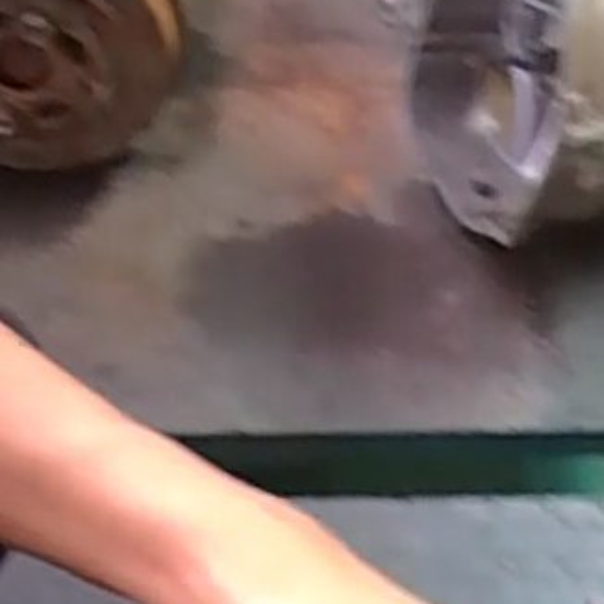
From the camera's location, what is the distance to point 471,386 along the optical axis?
2.766 feet

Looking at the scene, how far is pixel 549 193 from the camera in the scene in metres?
0.769

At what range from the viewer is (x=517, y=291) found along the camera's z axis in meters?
0.915

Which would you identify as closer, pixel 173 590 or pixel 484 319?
pixel 173 590

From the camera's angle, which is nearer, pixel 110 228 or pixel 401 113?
pixel 110 228

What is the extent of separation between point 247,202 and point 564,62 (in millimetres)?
290

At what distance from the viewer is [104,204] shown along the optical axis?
0.922 meters

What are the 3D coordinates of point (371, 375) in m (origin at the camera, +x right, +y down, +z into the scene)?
(0.053, 0.056, 0.841)

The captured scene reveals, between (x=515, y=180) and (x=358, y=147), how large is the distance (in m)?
0.175

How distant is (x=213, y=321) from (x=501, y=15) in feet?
1.206

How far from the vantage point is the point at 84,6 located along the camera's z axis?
0.814m

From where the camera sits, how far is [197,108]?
3.547 feet

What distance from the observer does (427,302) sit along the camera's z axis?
890 millimetres

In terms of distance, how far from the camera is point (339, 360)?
84.4cm

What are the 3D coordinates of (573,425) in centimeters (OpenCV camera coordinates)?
(20.0, 9.0, 82.1)

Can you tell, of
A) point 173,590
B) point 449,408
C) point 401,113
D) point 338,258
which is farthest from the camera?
point 401,113

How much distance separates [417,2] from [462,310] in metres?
0.277

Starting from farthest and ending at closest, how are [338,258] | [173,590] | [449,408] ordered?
[338,258]
[449,408]
[173,590]

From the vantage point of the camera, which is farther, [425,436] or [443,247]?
[443,247]

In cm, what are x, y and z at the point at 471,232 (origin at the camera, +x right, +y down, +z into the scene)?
(14.3, -5.9, 93.0)

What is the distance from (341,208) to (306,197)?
0.111 feet

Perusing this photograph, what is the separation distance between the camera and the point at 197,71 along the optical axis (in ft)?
3.465

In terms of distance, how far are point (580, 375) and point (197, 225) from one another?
33.7 cm
